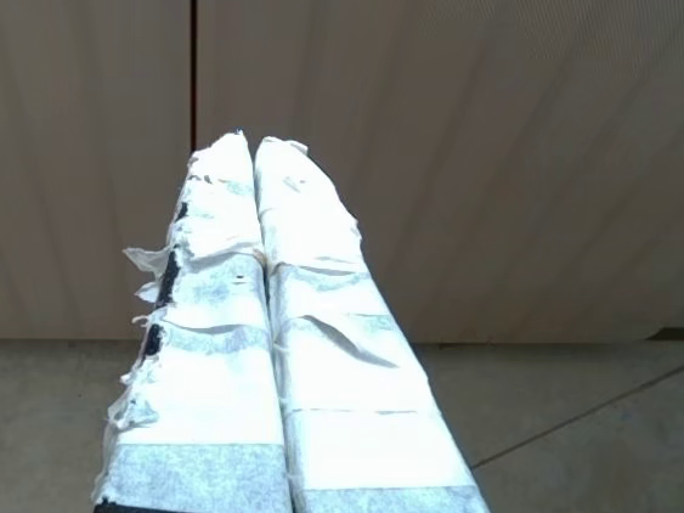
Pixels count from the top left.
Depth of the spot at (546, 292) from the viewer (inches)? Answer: about 27.3 inches
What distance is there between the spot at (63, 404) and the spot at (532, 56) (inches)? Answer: about 20.6 inches
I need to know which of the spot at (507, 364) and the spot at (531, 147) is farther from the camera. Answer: the spot at (507, 364)
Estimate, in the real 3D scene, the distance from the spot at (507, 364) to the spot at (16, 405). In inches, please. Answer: about 18.8 inches
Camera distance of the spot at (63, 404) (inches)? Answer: about 28.5 inches
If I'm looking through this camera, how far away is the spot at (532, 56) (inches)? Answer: about 17.0 inches
